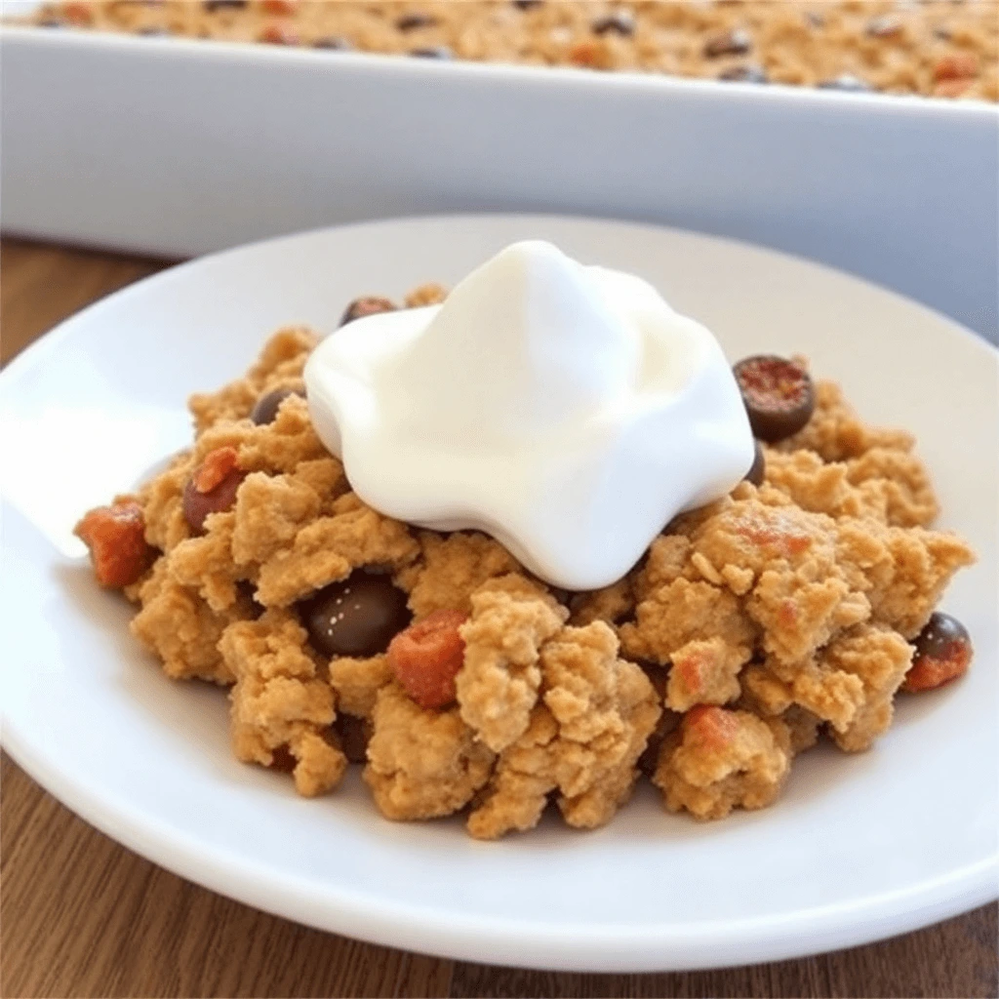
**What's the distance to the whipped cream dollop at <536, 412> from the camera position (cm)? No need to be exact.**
about 40 cm

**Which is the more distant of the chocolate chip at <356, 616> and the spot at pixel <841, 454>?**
the spot at pixel <841, 454>

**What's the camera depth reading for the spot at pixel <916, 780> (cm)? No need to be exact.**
about 38 cm

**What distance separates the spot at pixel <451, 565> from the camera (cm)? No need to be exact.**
about 40 cm

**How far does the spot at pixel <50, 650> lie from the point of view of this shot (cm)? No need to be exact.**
about 40 cm

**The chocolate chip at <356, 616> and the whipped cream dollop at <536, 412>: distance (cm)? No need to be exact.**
about 5 cm

